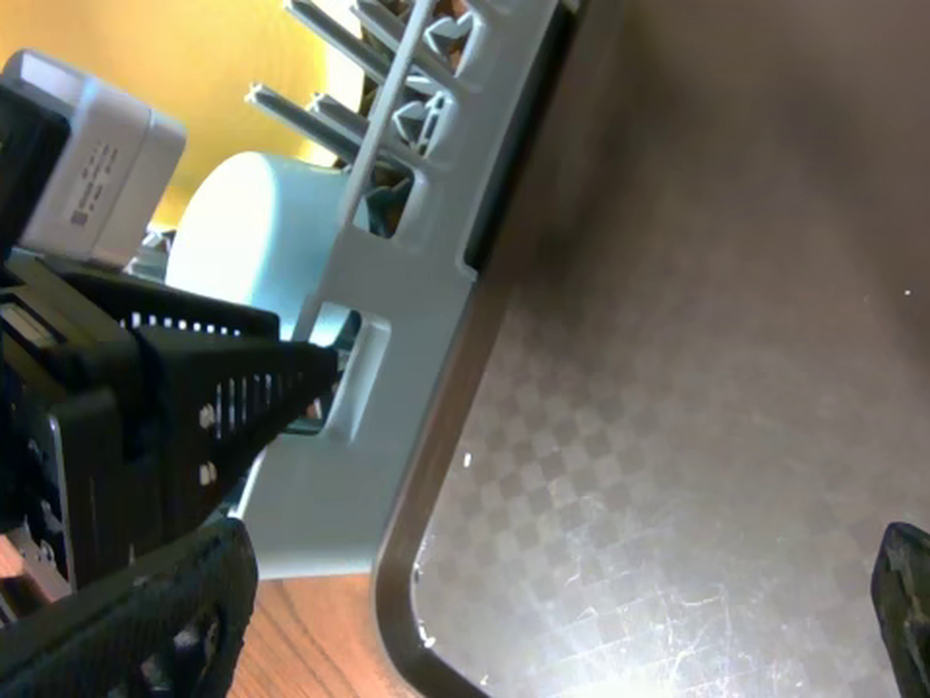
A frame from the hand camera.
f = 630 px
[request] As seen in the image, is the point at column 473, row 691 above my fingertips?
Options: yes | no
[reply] no
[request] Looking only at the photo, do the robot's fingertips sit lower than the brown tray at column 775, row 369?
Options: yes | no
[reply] yes
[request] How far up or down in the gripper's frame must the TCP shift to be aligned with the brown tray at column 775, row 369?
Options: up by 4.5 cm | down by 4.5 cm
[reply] down by 4.5 cm
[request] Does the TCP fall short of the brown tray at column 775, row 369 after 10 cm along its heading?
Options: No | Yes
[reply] Yes
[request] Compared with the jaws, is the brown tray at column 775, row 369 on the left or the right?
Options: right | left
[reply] right
